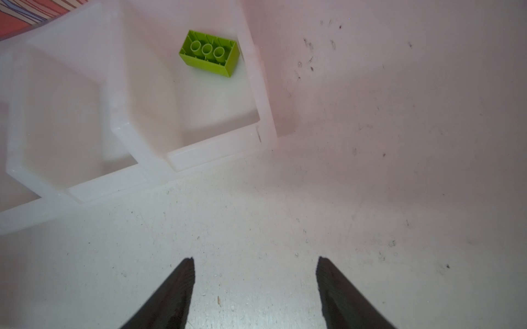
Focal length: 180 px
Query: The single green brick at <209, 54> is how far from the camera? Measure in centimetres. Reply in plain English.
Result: That's 21.0 cm.
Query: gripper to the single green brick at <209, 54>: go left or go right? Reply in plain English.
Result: From what I can see, left.
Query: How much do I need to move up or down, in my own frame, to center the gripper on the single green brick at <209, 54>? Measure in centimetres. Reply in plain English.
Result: It's 9.7 cm up.
